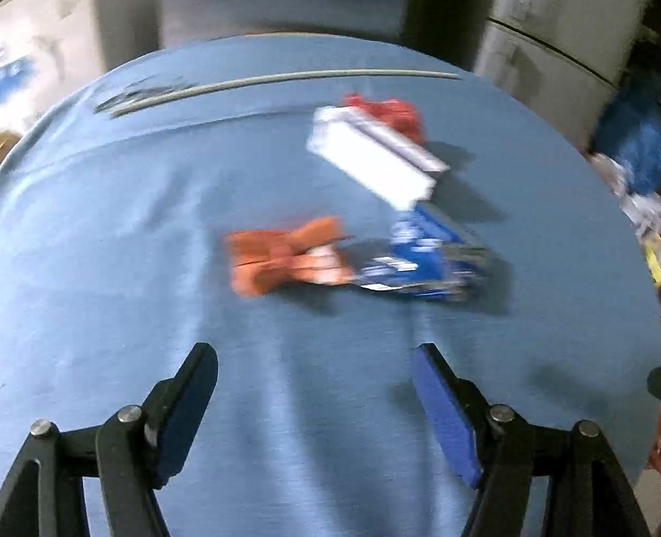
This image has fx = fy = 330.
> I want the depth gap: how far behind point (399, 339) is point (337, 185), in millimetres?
72 mm
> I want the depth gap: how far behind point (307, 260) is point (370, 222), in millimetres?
53 mm
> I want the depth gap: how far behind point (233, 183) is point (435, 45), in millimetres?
820 mm
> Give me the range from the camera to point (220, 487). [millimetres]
127 mm
